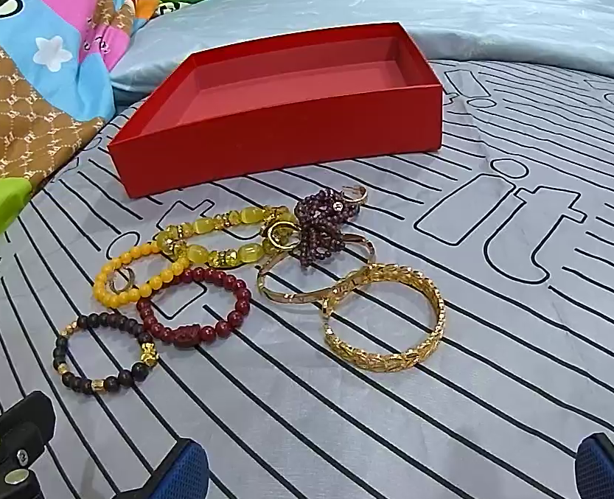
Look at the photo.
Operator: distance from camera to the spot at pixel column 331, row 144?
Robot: The camera is 30.7cm from the spot at pixel column 331, row 144.
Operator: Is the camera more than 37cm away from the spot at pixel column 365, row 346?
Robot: No
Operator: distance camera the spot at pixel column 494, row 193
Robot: Somewhere near 26.3cm.
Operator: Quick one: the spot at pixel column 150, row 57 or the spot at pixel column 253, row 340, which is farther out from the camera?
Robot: the spot at pixel column 150, row 57
